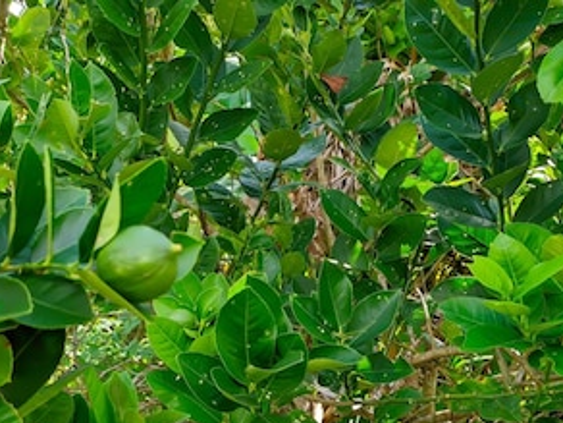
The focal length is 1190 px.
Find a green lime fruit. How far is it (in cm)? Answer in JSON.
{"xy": [139, 263], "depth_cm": 62.1}
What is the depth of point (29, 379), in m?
0.71
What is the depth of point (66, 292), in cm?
65.4
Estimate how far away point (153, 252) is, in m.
0.62
